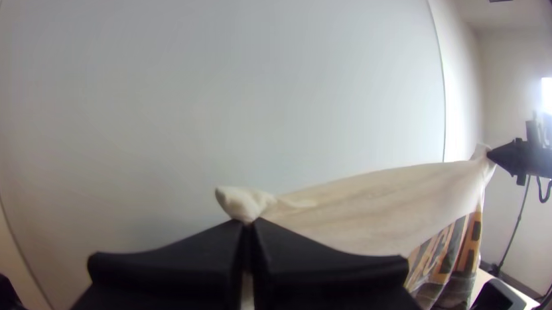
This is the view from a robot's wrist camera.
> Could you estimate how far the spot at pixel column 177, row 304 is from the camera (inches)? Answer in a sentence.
Seen from the camera, the spot at pixel column 177, row 304 lies at a depth of 1.4 inches.
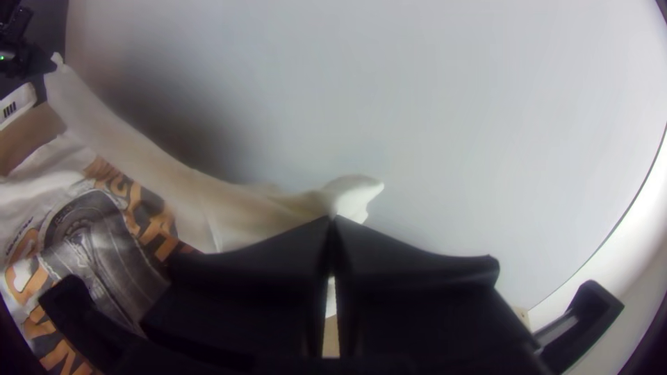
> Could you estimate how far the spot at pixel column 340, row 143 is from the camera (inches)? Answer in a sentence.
Seen from the camera, the spot at pixel column 340, row 143 lies at a depth of 13.7 inches.
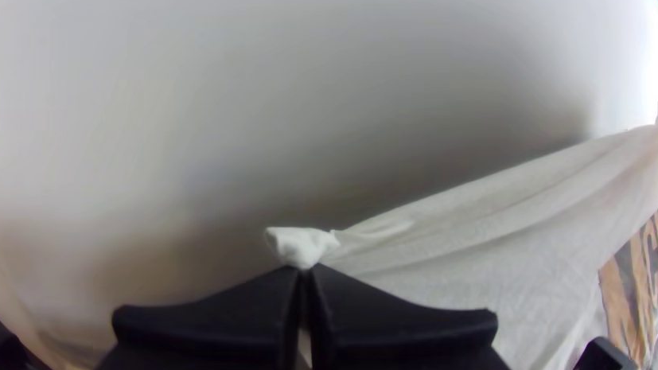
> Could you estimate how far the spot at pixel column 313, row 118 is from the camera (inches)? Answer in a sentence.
Seen from the camera, the spot at pixel column 313, row 118 lies at a depth of 6.7 inches.
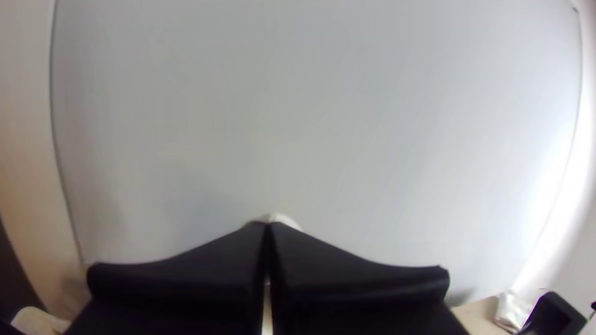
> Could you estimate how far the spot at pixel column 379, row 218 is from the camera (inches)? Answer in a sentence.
Seen from the camera, the spot at pixel column 379, row 218 lies at a depth of 24.0 inches.
